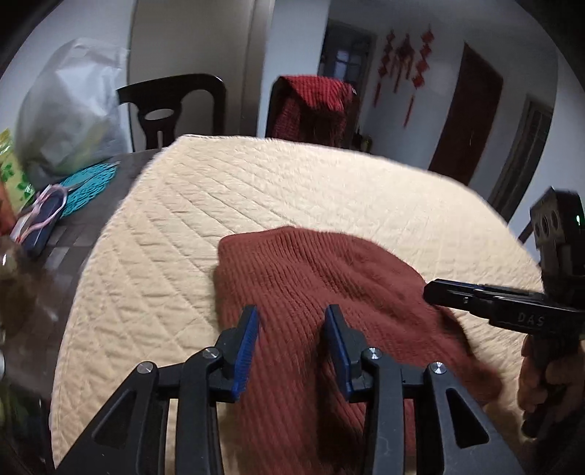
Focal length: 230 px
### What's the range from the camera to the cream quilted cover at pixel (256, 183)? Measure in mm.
325 millimeters.

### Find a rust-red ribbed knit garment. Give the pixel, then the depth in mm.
(311, 278), 164 millimeters

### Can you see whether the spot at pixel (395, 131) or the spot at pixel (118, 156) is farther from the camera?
The spot at pixel (395, 131).

